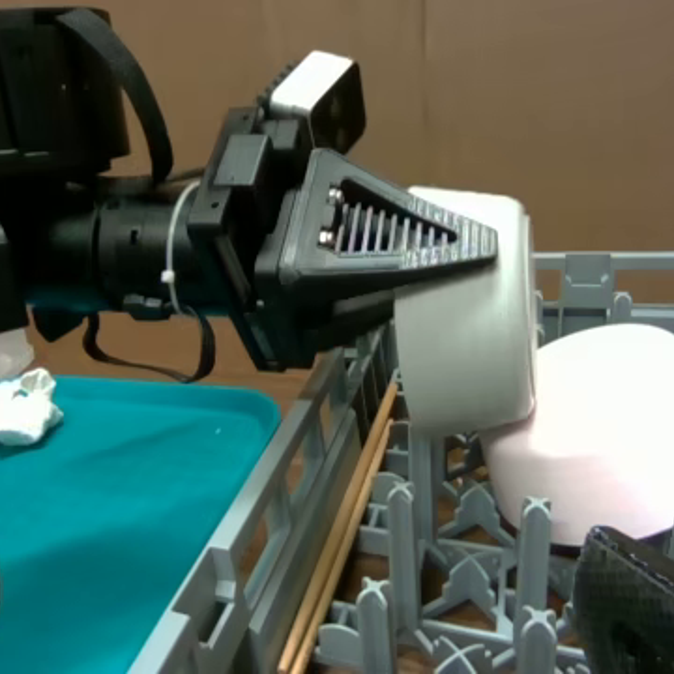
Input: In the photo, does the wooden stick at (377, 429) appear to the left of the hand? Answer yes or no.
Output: no
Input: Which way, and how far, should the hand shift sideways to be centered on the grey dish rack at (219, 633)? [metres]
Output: left: 0.022 m
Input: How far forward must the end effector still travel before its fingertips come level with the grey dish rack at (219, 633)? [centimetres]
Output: around 7.6 cm
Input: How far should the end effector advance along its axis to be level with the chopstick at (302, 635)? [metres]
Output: around 0.112 m
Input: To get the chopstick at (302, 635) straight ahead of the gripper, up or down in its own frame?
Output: down
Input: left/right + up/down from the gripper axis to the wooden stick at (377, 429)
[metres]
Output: right: 0.059 m, then down: 0.149 m
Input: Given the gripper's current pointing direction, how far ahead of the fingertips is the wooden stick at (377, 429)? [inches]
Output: around 10.3 in
